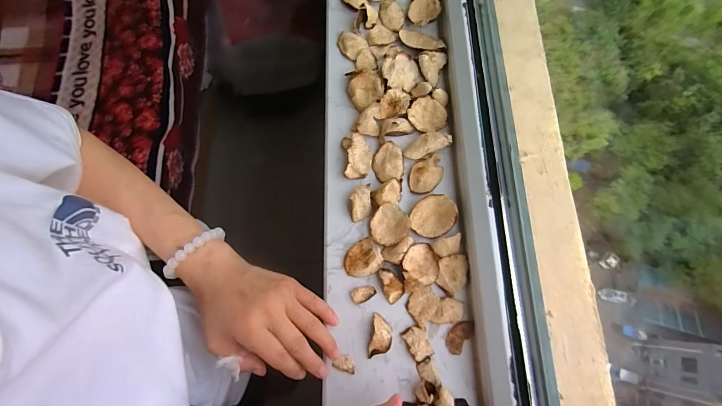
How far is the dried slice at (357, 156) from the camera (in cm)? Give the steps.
Opposite edges: (356, 132), (359, 178)
Actual size ≈ 5.4 cm
Apparent size = √((359 - 356)² + (178 - 132)²) = 46 px
Focal length ≈ 350 px
Distance = focal length × actual size / apparent size = 350 × 5.4 / 46 = 41.1 cm
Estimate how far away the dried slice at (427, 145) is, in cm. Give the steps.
Opposite edges: (404, 156), (451, 135)
Actual size ≈ 6.1 cm
Apparent size = √((451 - 404)² + (156 - 135)²) = 51 px
Distance = focal length × actual size / apparent size = 350 × 6.1 / 51 = 41.9 cm
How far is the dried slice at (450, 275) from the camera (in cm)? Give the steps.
Opposite edges: (452, 254), (452, 296)
Actual size ≈ 4.5 cm
Apparent size = 296 - 254 = 42 px
Distance = focal length × actual size / apparent size = 350 × 4.5 / 42 = 37.5 cm
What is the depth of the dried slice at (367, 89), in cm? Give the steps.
Opposite edges: (349, 98), (381, 78)
Actual size ≈ 4.6 cm
Apparent size = √((381 - 349)² + (98 - 78)²) = 38 px
Distance = focal length × actual size / apparent size = 350 × 4.6 / 38 = 42.4 cm
